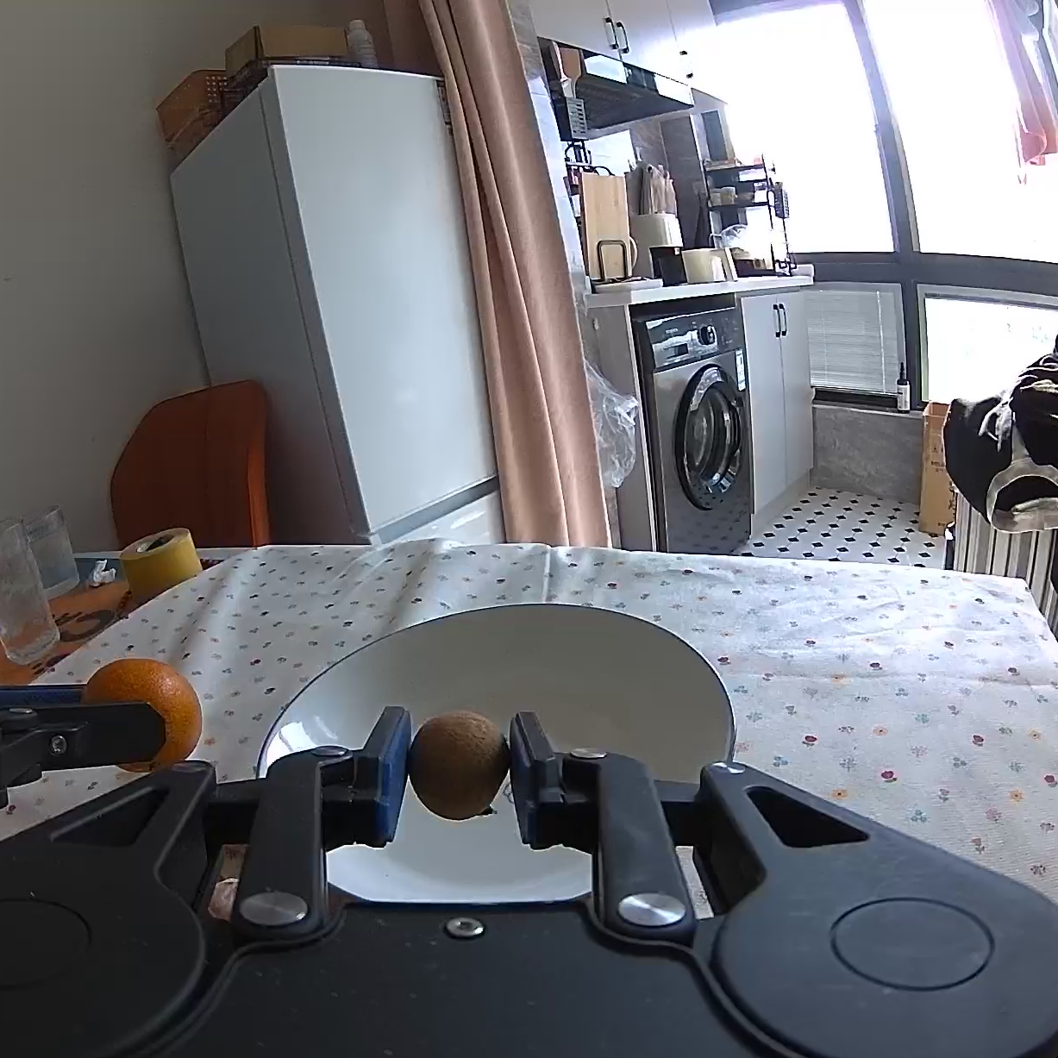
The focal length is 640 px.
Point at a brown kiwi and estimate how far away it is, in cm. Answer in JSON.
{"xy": [460, 764], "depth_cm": 11.7}
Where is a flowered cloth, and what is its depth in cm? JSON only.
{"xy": [876, 673], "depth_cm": 29.0}
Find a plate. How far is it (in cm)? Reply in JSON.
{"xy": [583, 656], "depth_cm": 32.6}
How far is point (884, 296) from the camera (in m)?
2.027
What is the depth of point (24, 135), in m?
0.917
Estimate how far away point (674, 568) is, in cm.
45.4
